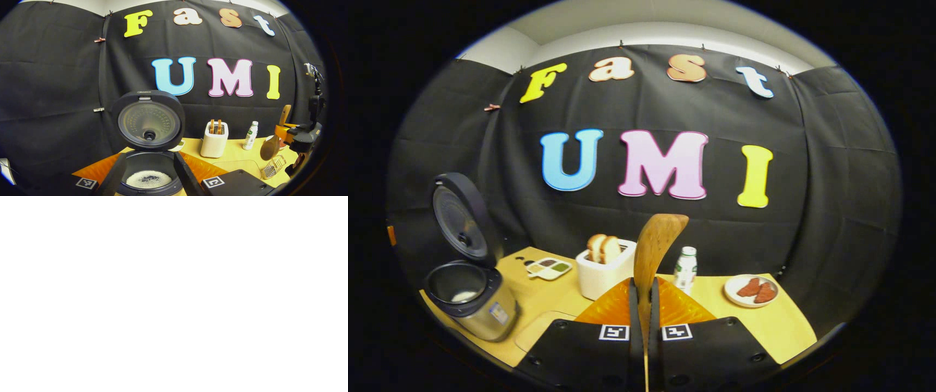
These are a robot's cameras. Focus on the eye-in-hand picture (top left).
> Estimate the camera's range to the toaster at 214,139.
I'd say 21 inches.
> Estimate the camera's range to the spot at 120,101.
I'd say 12 inches.
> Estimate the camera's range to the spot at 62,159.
I'd say 17 inches.
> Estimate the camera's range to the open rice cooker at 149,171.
I'd say 15 inches.
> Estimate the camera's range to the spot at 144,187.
I'd say 11 inches.
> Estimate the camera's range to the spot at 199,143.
I'd say 30 inches.
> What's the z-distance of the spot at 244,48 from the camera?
29 inches.
